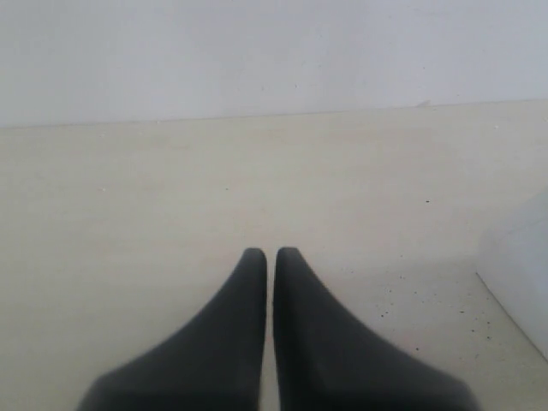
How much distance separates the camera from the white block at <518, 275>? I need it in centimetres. 30.0 centimetres.
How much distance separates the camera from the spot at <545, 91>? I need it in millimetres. 683 millimetres.
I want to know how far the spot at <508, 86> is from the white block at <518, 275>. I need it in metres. 0.476 metres.
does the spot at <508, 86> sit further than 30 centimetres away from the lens Yes.
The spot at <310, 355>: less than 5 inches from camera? Yes.
